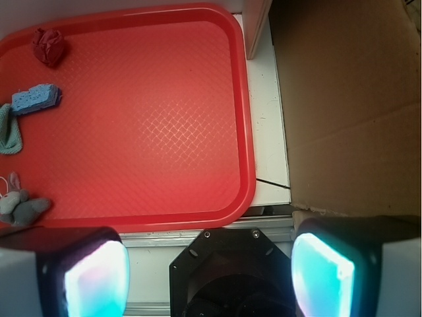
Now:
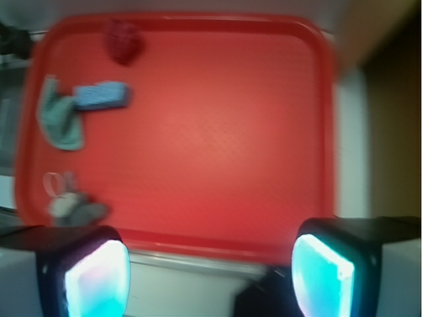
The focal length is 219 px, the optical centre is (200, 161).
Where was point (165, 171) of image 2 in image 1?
[99, 160]
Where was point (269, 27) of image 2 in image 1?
[181, 16]
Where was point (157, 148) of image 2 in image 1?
[90, 140]
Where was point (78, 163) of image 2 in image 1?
[20, 165]
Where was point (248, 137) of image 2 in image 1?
[172, 119]
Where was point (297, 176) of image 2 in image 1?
[221, 147]
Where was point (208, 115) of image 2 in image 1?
[134, 103]
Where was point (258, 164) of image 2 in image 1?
[184, 141]
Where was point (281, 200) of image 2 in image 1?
[208, 171]
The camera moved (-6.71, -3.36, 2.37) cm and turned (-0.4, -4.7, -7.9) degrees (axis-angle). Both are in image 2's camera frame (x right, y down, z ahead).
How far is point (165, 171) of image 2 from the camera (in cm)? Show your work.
Same point in image 1: (99, 160)
Lens distortion: small
With the camera's turn undone = (99, 160) rotated by (0.4, 4.7, 7.9) degrees = (121, 146)
Disparity in x = 121 − 165 = -44 px
Pixels from centre = 121 − 200 = -79 px
Depth = (focal length × move right − pixels from centre × move ahead) / disparity = (219 × (-6.71) − (-79) × 2.37) / (-44) = (-1469.49 − (-187.23)) / (-44) = -1282.26 / (-44) = 29.1 cm
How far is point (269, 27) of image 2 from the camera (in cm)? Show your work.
Same point in image 1: (181, 16)
Lens distortion: too large to triangulate
Depth by eye ≈ 28.7 cm
